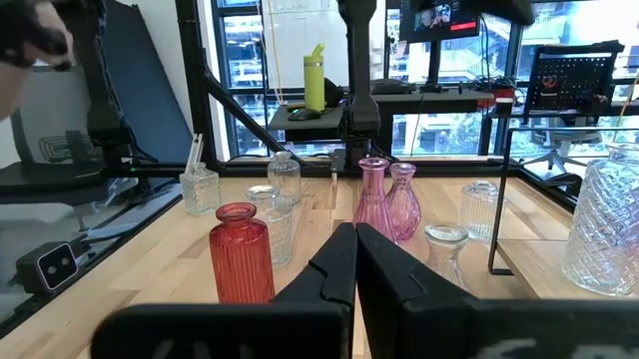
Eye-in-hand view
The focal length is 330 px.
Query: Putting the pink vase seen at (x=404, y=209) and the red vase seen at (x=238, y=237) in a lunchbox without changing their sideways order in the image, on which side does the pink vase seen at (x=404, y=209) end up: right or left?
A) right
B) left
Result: A)
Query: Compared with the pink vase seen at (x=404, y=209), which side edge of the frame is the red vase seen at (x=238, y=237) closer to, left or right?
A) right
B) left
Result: B)
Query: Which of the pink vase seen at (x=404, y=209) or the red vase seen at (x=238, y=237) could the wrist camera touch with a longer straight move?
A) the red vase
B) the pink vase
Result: B)
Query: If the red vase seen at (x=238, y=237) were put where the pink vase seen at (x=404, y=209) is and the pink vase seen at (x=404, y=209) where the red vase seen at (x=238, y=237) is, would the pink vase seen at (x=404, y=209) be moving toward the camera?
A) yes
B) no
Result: A)
